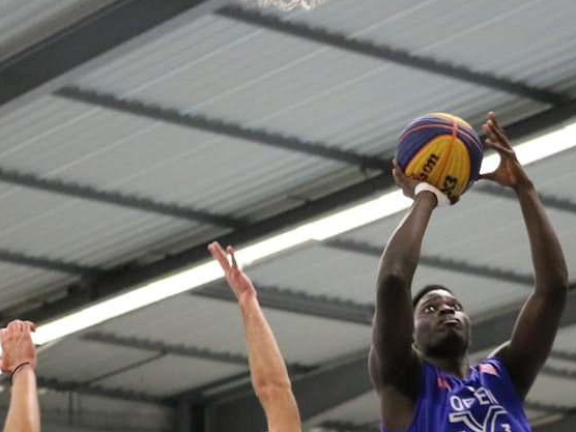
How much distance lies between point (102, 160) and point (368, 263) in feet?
15.2

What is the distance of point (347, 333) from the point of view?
24.5 meters

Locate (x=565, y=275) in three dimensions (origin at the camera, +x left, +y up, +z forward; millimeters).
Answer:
(-1219, -259, 7413)

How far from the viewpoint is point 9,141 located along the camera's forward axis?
58.2 feet

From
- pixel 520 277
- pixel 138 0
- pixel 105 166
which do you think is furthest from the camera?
pixel 520 277

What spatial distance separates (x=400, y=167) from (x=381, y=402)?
1021 millimetres

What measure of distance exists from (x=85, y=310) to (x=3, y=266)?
46.7 inches

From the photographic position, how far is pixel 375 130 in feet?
59.4

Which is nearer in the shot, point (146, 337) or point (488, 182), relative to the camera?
point (488, 182)

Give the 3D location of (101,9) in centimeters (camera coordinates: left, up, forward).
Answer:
(168, 186, 1540)

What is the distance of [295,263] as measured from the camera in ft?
71.0

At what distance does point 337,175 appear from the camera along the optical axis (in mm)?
19196

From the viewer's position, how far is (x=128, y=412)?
27.1m

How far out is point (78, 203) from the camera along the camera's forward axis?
63.8ft

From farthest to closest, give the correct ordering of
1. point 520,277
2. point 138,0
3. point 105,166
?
1. point 520,277
2. point 105,166
3. point 138,0

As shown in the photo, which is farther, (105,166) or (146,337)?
(146,337)

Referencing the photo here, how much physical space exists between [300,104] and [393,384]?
34.3 ft

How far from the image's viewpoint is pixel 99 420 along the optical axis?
26698 mm

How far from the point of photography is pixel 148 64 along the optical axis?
16.3m

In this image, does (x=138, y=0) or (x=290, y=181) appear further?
(x=290, y=181)

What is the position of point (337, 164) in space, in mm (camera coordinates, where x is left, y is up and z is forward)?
(-548, 577, 18871)

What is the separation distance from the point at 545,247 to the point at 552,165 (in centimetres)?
1175

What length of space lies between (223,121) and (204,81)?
1026 mm
